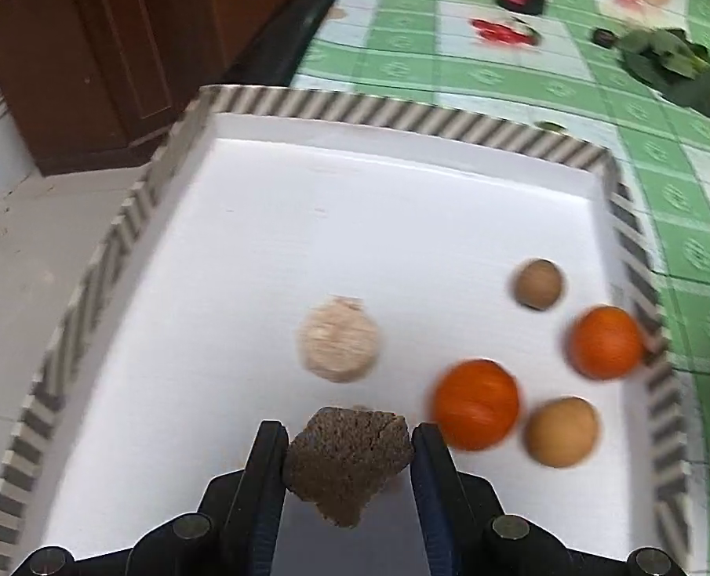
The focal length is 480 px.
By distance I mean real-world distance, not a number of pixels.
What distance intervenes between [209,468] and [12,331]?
4.118 feet

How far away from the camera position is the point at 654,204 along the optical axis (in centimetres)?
26.0

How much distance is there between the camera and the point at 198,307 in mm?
200

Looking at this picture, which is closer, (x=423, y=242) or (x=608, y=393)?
(x=608, y=393)

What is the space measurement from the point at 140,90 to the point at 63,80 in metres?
0.250

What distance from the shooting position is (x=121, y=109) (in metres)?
1.289

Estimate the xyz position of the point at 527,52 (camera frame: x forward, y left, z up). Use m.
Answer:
(0.370, -0.150, 0.208)

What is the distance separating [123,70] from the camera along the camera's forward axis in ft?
3.972

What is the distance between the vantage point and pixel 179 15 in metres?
1.166

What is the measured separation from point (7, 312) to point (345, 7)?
4.022 feet

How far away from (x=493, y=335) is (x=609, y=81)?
0.299 metres

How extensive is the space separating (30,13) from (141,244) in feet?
4.335

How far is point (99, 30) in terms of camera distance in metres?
1.069

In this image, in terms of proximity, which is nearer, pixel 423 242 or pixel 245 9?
pixel 423 242

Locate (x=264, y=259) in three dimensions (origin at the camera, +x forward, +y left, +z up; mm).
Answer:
(217, 41, 13)

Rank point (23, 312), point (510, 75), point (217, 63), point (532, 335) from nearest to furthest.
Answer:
point (532, 335) → point (510, 75) → point (23, 312) → point (217, 63)

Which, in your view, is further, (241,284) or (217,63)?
(217,63)

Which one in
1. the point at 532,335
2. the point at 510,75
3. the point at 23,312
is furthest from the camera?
the point at 23,312

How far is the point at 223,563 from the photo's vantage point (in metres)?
0.072

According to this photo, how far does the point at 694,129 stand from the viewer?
0.318 m

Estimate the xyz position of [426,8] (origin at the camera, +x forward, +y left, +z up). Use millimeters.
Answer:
(425, -72, 282)

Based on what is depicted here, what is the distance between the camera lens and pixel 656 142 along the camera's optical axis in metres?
0.300

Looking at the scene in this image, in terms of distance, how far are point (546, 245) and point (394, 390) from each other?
113mm
